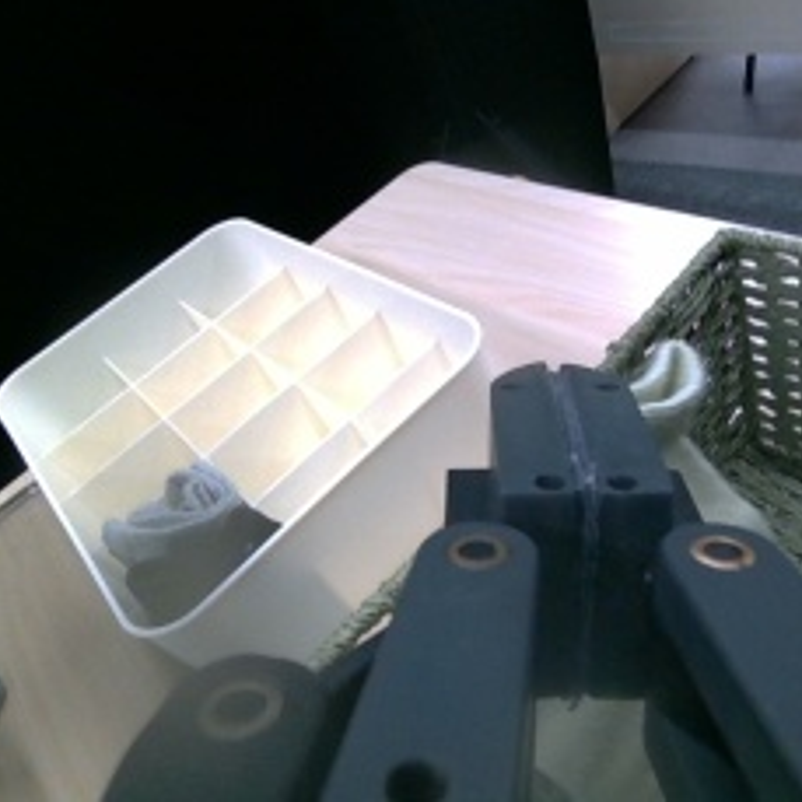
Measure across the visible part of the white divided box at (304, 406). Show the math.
Real span ≈ 19.8 cm
Edge pixels: (87, 567), (443, 305)
Span in the image = √((443 − 87)² + (567 − 305)²) = 442 px
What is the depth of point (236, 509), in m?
0.317
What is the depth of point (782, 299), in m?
0.278
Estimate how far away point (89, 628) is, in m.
0.407
